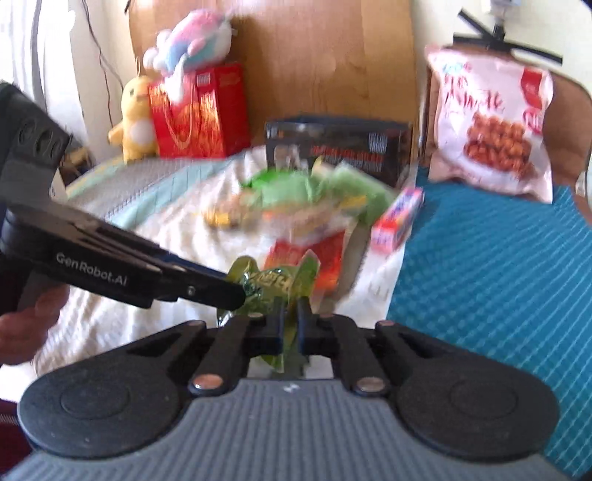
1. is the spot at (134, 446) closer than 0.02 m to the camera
Nope.
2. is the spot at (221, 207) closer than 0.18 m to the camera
Nope.
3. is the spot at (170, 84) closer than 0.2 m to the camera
Nope.
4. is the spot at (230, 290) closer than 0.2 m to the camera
Yep.
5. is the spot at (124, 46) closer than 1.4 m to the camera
Yep.
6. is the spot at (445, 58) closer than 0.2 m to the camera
Nope.
